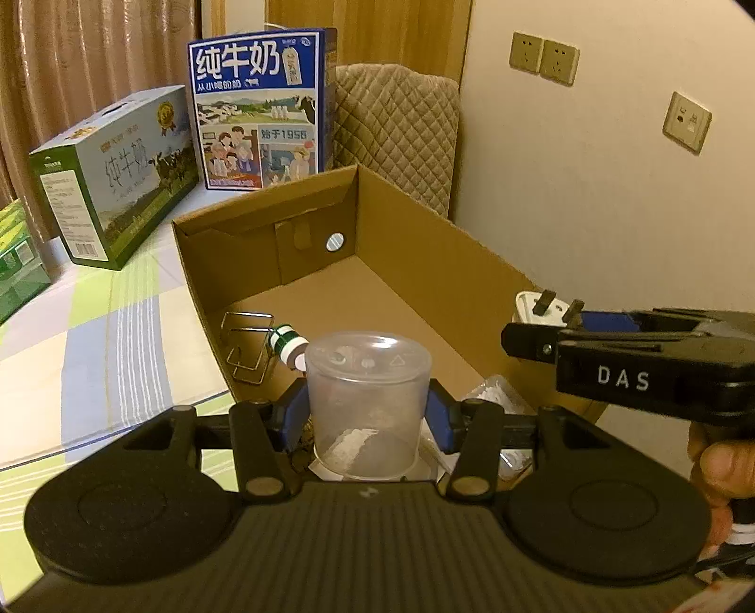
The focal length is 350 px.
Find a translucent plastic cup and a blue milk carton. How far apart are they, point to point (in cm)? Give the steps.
Translucent plastic cup: pixel (368, 382), depth: about 11.9 cm
Blue milk carton: pixel (263, 90), depth: about 45.1 cm
Offset across the image: about 38.2 cm
Depth offset = 45.1 - 11.9 = 33.2 cm
Total distance = sqrt(offset across the image^2 + depth offset^2) = sqrt(38.2^2 + 33.2^2) = 50.6 cm
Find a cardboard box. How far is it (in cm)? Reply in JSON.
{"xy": [116, 171], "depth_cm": 37.3}
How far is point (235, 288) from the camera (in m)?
0.380
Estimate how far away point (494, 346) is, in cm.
30.9
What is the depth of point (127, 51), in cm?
78.9
